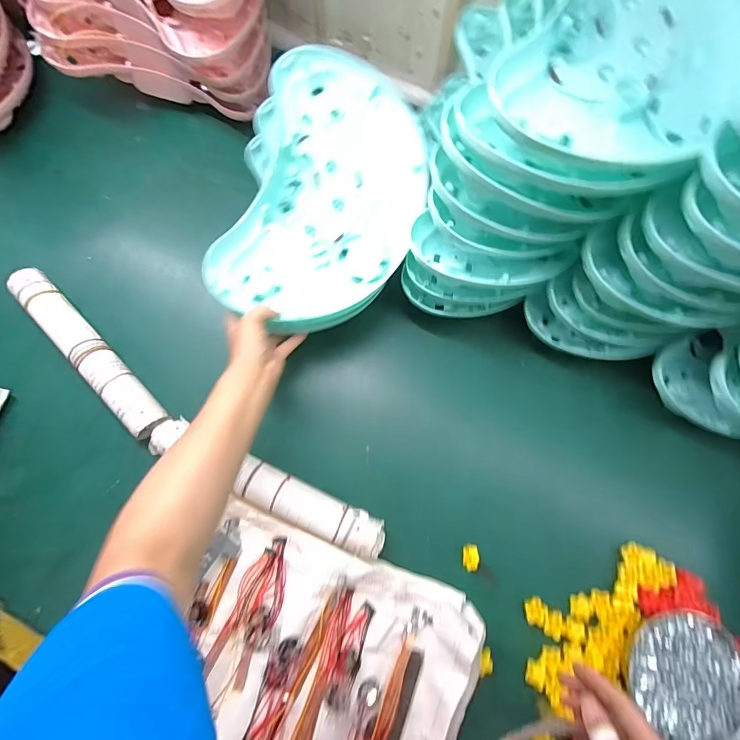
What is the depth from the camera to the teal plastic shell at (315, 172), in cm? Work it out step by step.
Opposite edges: (368, 63), (273, 331)
Physical size across the line of sight ~ 36.8 cm
Apparent size = sqrt((368 - 273)**2 + (331 - 63)**2) = 284 px
Focal length ~ 390 px
Depth = focal length * physical size / apparent size = 390 * 36.8 / 284 = 50.5 cm
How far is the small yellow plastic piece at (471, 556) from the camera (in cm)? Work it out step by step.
Opposite edges: (471, 543), (471, 573)
Physical size across the line of sight ~ 3.8 cm
Apparent size = 573 - 543 = 30 px
Depth = focal length * physical size / apparent size = 390 * 3.8 / 30 = 49.4 cm
